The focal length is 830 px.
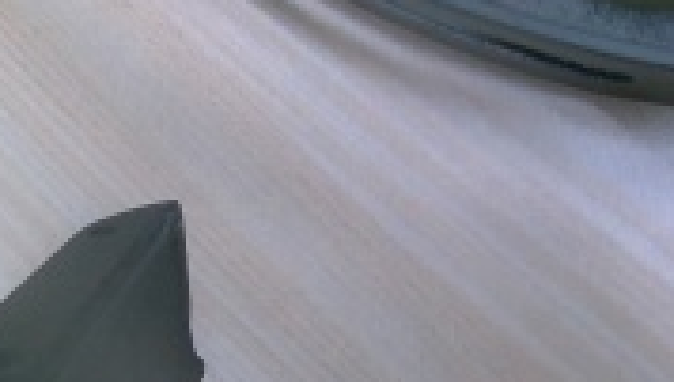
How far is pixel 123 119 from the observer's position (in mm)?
188

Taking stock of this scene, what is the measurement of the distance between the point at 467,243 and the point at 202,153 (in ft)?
0.201

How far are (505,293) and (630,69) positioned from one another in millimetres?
55

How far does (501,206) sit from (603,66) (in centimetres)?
3.9

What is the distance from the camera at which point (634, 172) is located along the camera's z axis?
166 mm

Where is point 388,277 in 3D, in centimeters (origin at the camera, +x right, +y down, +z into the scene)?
(1.1, 1.9, 17.6)

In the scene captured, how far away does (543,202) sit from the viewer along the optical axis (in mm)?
170

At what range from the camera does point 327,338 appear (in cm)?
17.8

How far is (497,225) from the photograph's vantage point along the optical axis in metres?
0.171

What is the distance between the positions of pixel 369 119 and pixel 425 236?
0.092 feet

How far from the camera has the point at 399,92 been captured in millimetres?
176

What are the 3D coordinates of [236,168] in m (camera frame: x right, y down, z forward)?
(-0.021, -0.005, 0.183)

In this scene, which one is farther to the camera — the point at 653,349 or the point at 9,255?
the point at 9,255

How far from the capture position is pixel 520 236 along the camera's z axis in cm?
17.0

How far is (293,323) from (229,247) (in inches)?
0.85

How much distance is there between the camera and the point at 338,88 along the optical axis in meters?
0.179

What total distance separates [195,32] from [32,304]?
11.6cm

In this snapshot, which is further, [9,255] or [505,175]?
[9,255]

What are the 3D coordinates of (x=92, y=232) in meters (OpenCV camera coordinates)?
(-0.027, 0.005, 0.094)

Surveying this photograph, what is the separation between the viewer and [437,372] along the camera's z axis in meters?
0.173
